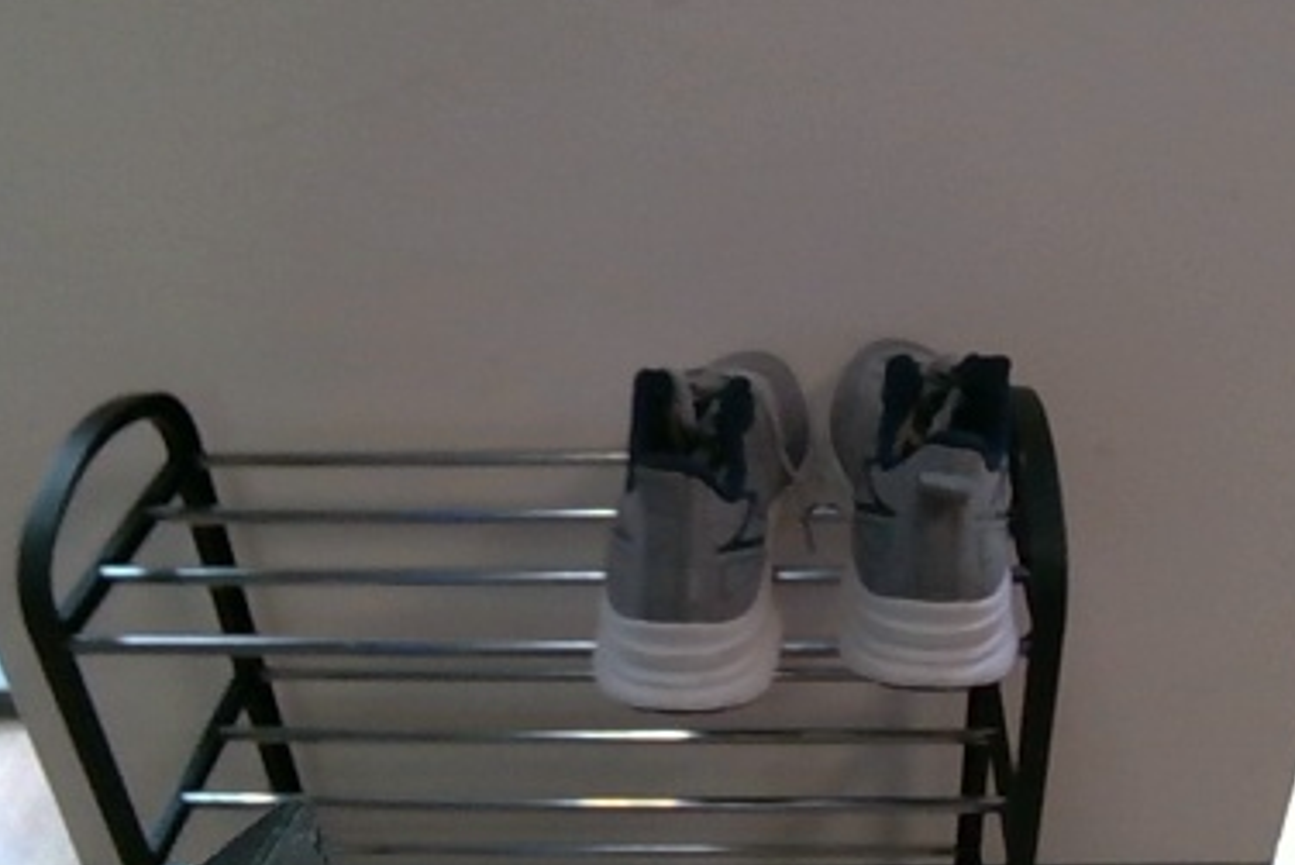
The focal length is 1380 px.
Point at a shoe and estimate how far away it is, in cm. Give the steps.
Location: (690, 632)
Opposite edges: (619, 520), (765, 540)
Apparent size = √((765 − 619)² + (540 − 520)²) = 147 px
True size ≈ 5.7 cm
Depth = focal length × true size ÷ apparent size = 1380 × 5.7 ÷ 147 = 53.5 cm
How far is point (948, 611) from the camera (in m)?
0.52
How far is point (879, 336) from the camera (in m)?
0.65
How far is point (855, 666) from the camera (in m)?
0.55
